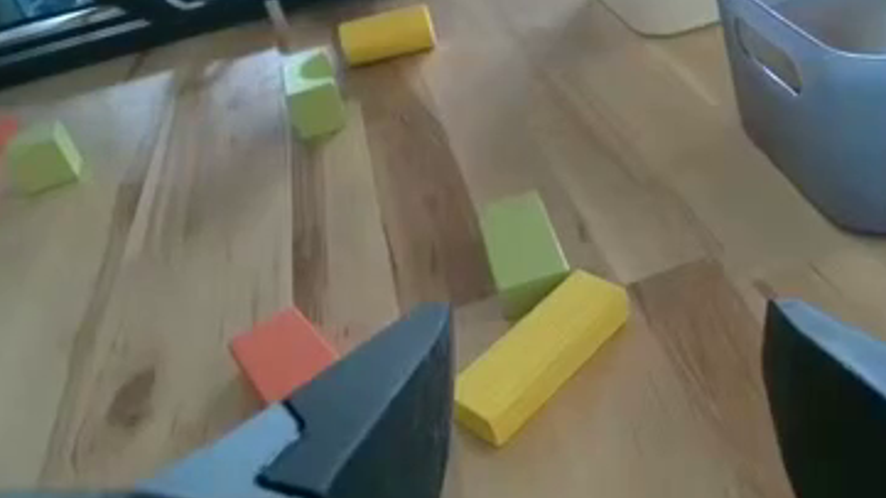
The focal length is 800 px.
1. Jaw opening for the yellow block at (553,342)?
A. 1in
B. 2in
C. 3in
A. 1in
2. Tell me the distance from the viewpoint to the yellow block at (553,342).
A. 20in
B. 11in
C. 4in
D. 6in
B. 11in
